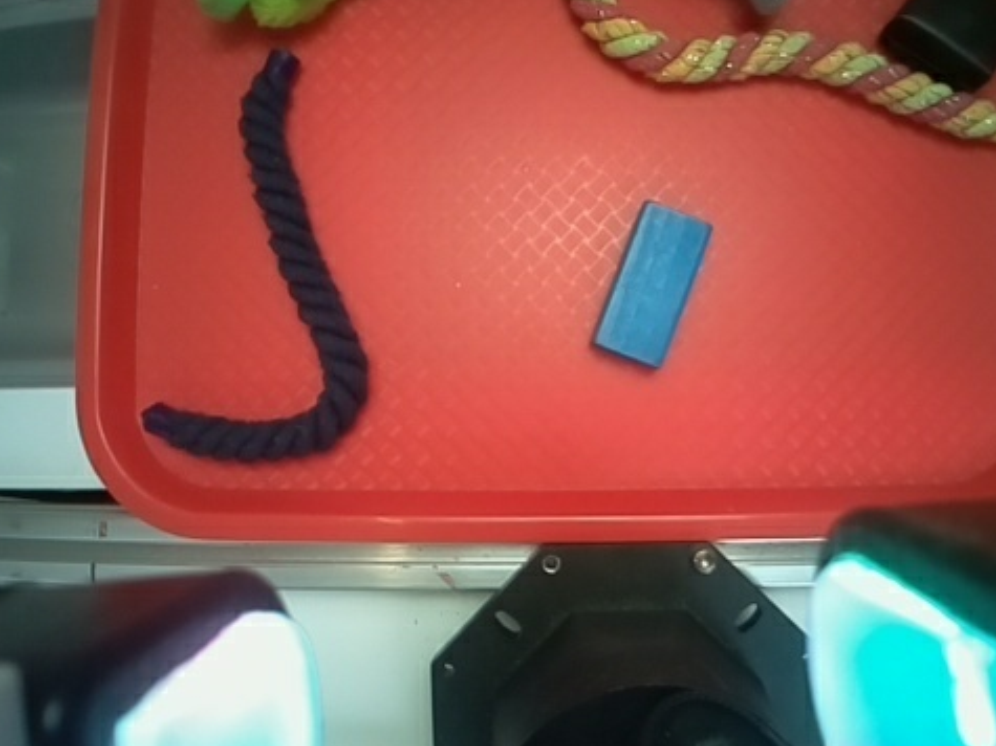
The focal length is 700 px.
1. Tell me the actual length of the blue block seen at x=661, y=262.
0.060 m end to end.
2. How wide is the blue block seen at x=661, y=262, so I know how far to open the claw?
0.028 m, roughly.
